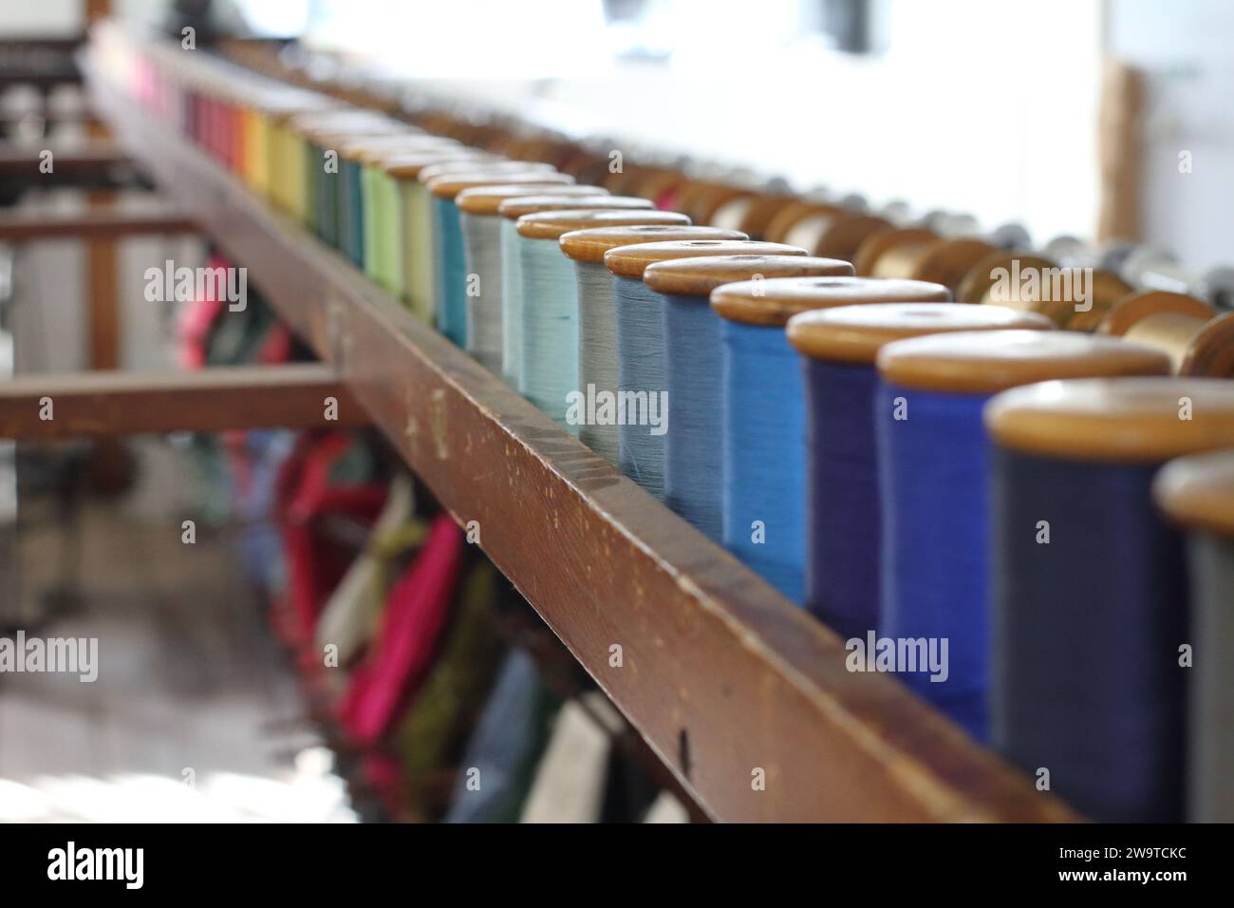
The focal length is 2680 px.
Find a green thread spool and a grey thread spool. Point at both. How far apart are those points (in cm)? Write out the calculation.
Green thread spool: pixel (560, 302), depth ≈ 128.9 cm
Grey thread spool: pixel (605, 312), depth ≈ 120.3 cm
Gap across the image ≈ 2.4 cm
Depth gap = 128.9 - 120.3 = 8.6 cm
Straight-line distance = √(gap across the image² + depth gap²) = √(2.4² + 8.6²) = 8.9 cm
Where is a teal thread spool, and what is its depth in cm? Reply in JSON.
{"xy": [707, 366], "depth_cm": 108.1}
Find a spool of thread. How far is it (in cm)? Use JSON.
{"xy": [959, 487], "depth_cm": 91.1}
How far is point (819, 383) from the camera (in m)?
0.970
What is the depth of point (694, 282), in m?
1.075
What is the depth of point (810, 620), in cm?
97.8
